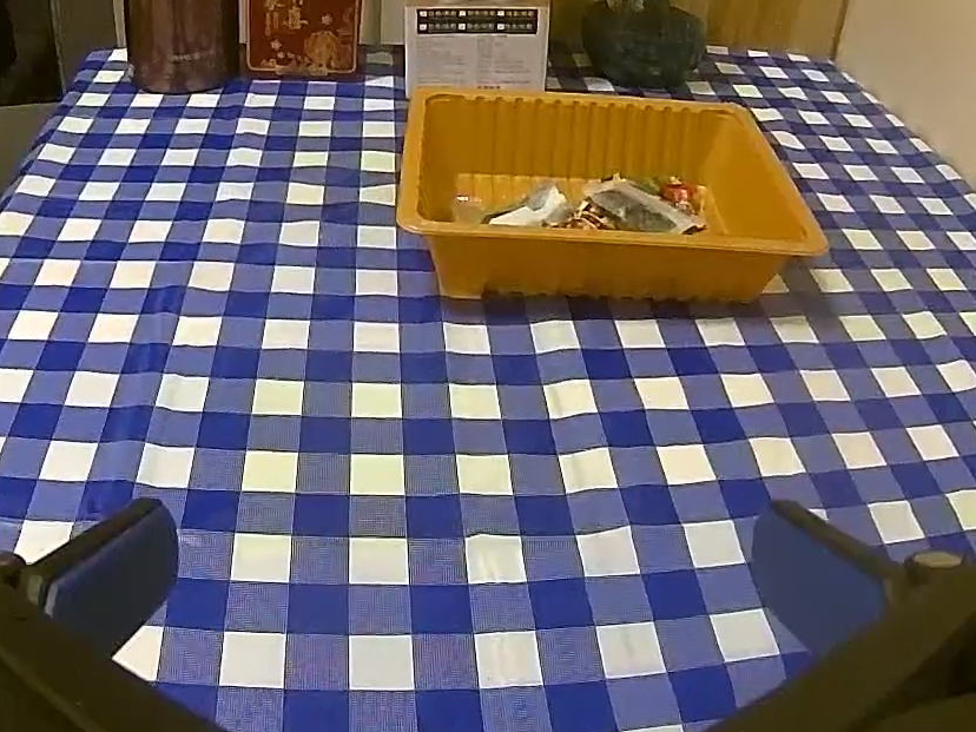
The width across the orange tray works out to 27.7 cm.
